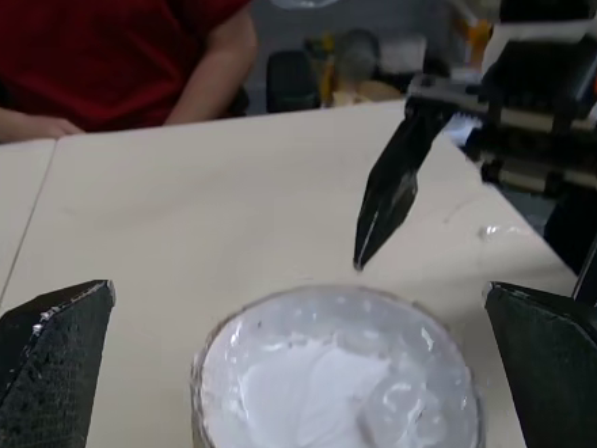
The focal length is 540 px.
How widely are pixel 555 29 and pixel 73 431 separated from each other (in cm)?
19.3

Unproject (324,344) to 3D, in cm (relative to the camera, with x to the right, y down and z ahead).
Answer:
(0.7, 3.1, 13.8)

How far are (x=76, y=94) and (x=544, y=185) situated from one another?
785mm

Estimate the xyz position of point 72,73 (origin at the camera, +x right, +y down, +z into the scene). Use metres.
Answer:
(-0.352, -0.235, 0.822)

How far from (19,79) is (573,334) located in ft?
2.976

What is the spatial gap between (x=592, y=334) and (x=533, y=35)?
154 millimetres

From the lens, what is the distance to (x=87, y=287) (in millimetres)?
90

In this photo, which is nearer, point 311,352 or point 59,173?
point 311,352

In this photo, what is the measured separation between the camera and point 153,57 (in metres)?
0.839

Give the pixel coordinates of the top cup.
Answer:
[337, 435]

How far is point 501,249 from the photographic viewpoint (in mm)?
399

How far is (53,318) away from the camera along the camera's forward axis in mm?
72

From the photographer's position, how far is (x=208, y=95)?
85.2cm

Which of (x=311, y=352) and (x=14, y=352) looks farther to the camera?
(x=311, y=352)

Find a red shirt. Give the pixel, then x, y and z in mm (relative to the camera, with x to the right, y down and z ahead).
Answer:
(72, 15), at (-331, -306, 776)

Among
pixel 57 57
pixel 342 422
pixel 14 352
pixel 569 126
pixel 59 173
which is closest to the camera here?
pixel 14 352

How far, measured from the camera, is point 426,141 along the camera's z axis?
22.6 centimetres

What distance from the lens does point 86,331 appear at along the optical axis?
3.32 inches

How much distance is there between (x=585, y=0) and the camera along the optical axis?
0.176m
